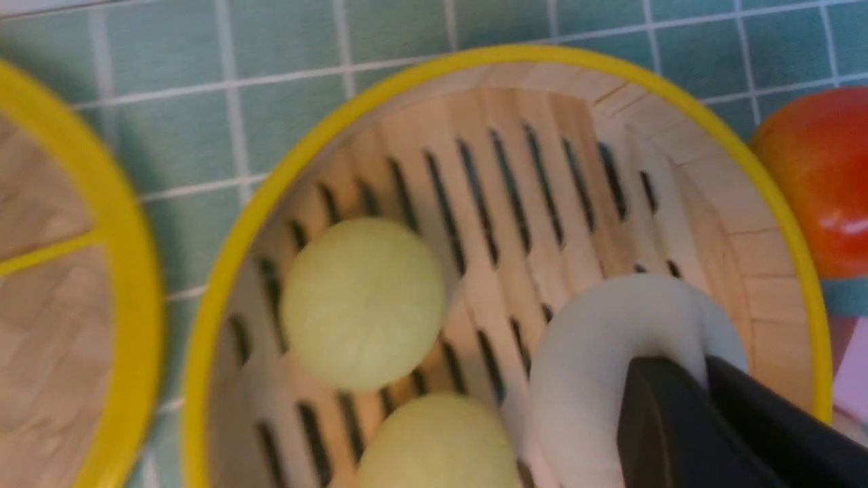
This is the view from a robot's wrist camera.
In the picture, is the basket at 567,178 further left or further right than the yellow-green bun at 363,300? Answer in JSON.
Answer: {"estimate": "right"}
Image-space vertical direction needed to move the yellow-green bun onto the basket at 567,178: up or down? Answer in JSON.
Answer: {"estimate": "up"}
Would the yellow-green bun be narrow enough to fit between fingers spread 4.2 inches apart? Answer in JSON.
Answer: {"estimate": true}
